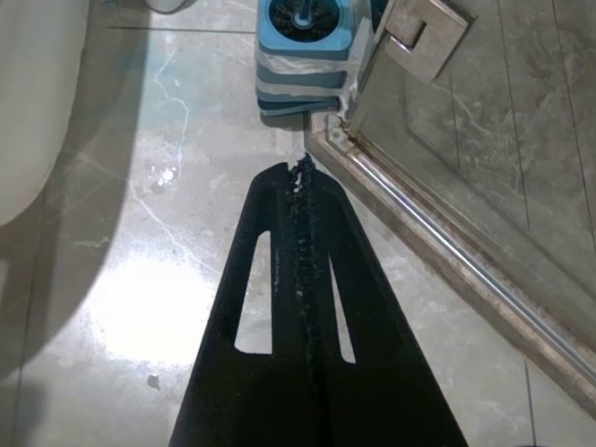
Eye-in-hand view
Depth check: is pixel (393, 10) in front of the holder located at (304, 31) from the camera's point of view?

yes

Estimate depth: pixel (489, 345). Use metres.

Roughly 0.688 m from the viewpoint.

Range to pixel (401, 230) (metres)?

It's about 0.708 m away.

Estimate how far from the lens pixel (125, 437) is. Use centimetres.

Depth: 61.3 cm.

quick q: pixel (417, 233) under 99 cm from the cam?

yes

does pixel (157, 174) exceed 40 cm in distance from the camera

yes

